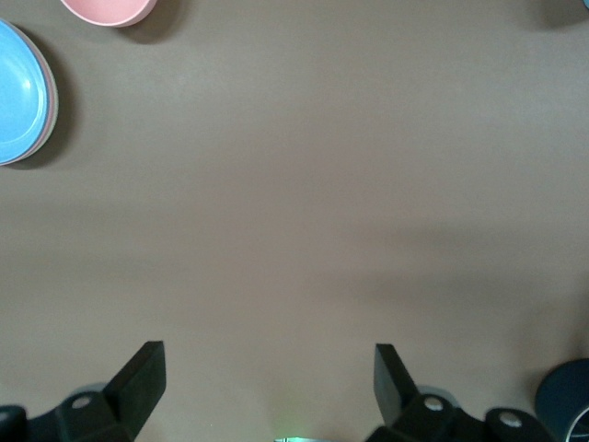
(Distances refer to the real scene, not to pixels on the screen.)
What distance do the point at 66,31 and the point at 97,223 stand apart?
27.6 centimetres

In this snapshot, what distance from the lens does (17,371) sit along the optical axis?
626 mm

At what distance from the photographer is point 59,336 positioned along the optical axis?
23.88 inches

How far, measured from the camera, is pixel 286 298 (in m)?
0.572

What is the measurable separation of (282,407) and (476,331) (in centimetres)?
35.2

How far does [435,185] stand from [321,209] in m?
0.171

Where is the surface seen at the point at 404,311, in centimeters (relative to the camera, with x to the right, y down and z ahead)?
(17.2, 14.3, 56.9)

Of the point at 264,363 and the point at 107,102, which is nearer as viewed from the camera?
the point at 107,102

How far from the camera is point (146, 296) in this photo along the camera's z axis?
58.2cm

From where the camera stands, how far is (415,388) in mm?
116

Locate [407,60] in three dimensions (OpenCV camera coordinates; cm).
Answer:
(15.1, -22.2, 48.4)

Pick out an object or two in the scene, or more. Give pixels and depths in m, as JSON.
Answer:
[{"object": "blue plate", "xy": [17, 92], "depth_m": 0.501}]

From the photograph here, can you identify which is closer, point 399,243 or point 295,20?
point 295,20

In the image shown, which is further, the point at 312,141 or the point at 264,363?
the point at 264,363

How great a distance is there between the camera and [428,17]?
47.2cm

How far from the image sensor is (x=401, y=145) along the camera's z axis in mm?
510

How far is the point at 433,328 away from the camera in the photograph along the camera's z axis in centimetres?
57.3

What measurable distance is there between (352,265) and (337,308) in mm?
77
